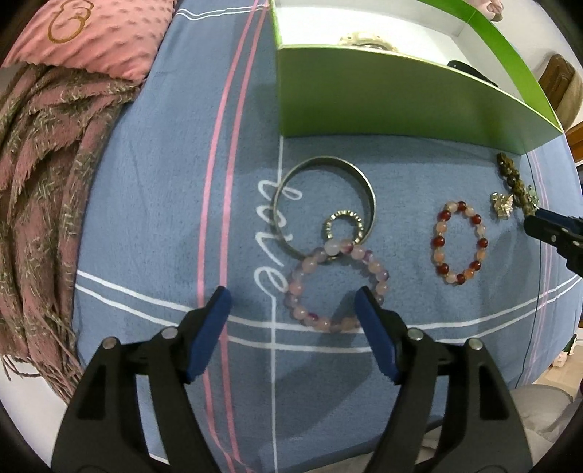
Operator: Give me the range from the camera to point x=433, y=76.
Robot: 68 mm
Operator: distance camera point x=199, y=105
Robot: 134 mm
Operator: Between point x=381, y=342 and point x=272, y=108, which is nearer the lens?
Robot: point x=381, y=342
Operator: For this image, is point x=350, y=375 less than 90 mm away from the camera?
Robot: no
